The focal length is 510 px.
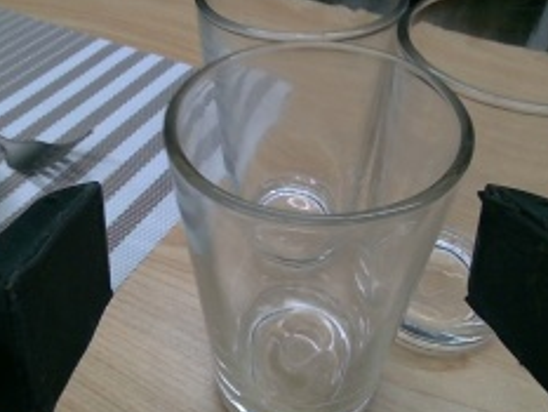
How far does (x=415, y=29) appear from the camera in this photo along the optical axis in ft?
0.456

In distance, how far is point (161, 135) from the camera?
0.276 m

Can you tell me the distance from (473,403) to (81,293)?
0.145 meters

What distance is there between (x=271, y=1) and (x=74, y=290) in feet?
0.398

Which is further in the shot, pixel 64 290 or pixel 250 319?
pixel 250 319

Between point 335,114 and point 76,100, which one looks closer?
point 335,114

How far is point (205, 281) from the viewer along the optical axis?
0.118 m

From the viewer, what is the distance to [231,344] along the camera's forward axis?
0.435ft

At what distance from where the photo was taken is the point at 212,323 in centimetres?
13.3

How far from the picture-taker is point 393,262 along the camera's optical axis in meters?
0.103

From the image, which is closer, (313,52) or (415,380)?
(313,52)

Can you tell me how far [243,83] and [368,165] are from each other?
0.046 metres

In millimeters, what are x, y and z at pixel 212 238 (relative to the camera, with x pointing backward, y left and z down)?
(-101, 12, 6)

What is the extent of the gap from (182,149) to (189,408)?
0.357 ft

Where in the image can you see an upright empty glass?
(316, 234)

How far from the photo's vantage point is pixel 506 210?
92mm

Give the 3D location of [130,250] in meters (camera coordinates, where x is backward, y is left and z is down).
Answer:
(-0.220, 0.063, 0.019)

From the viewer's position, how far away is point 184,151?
10.1cm
